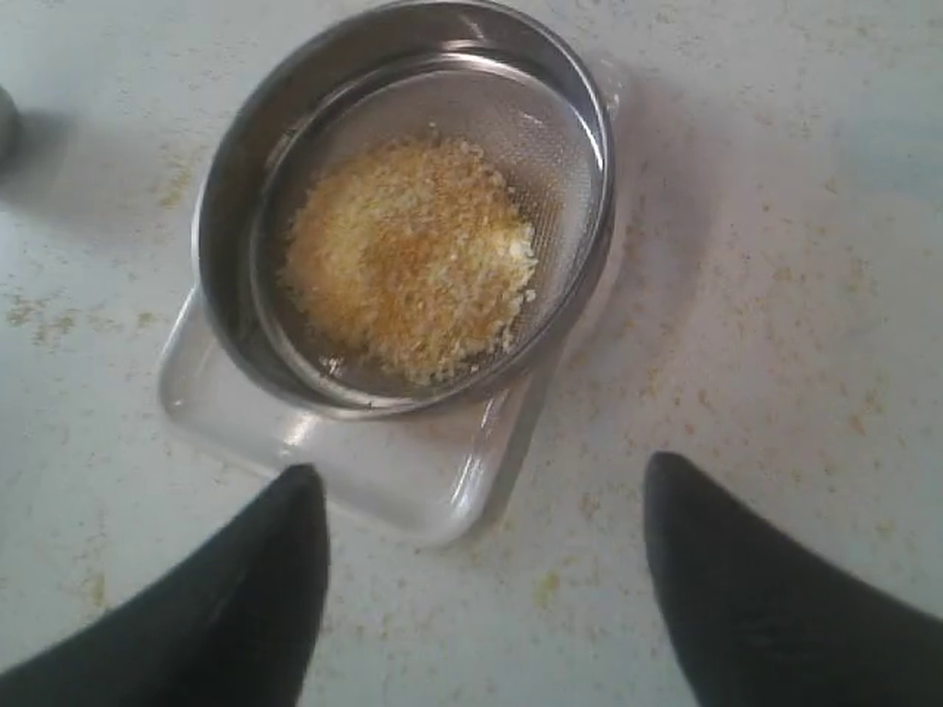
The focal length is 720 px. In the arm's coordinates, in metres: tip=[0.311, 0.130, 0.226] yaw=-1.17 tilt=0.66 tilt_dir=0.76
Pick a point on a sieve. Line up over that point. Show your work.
Sieve: at (237, 193)
Going straight down, the gripper lands at: (589, 520)
Gap right in the picture ≈ -0.184 m
Gap up in the picture ≈ 0.169 m
Picture right, in the arm's axes = (cos(yaw), sin(yaw)) = (cos(-1.17), sin(-1.17)) = (0.390, -0.921)
Picture up, in the arm's axes = (-sin(yaw), cos(yaw)) = (0.921, 0.390)
Move = gap right × picture right + gap up × picture up = -0.184 × (0.390, -0.921) + 0.169 × (0.921, 0.390) = (0.084, 0.235) m
Goal = tip + move = (0.311, 0.130) + (0.084, 0.235) = (0.395, 0.365) m
Distance to move = √(0.084² + 0.235²) = 0.250 m
Lined up to begin with (within 0.02 m)? 0.250 ≥ 0.02, so no
